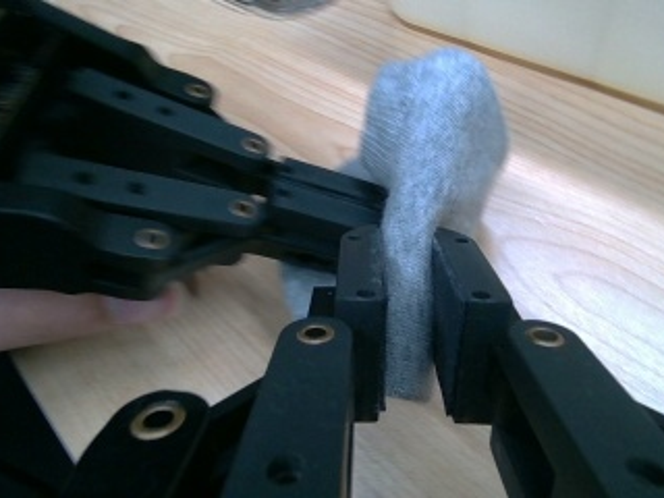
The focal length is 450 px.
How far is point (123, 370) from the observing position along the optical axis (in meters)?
0.15

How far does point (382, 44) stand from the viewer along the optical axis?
0.21 meters

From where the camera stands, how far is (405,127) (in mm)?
95

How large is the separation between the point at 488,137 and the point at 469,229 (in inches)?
0.95

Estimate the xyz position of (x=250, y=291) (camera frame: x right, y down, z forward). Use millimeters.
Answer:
(-28, 15, 159)

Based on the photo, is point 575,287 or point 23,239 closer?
point 23,239

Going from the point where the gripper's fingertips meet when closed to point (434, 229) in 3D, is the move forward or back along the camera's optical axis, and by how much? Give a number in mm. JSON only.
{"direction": "back", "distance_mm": 17}

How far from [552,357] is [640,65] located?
0.14 m

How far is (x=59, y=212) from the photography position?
86mm

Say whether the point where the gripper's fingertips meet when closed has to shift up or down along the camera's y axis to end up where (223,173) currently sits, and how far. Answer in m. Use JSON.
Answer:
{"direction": "up", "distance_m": 0.025}

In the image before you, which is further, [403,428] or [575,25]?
[575,25]

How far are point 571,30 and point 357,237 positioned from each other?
0.13 metres

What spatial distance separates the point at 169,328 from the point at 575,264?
0.445 ft

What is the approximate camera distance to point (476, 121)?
9.5 centimetres

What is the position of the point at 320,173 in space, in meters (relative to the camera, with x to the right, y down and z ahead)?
(-0.003, -0.020, 0.118)

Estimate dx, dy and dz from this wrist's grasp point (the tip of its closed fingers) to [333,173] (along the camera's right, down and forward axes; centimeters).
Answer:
(-1.7, -2.6, 0.8)

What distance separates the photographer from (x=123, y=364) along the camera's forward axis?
156 millimetres

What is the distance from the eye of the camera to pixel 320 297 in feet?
0.29

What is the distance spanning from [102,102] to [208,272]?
0.08 metres

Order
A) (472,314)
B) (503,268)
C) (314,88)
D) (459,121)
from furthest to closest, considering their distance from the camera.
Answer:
(314,88) > (503,268) > (459,121) > (472,314)

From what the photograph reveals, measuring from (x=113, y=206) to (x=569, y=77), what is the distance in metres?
0.17

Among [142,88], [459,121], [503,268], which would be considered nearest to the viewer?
[459,121]

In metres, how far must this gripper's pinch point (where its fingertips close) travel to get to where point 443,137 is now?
0.04

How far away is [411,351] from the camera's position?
9.1cm

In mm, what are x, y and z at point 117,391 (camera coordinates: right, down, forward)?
(-69, 46, 152)

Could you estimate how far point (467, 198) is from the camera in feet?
0.34

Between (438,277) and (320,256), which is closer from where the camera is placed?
(438,277)
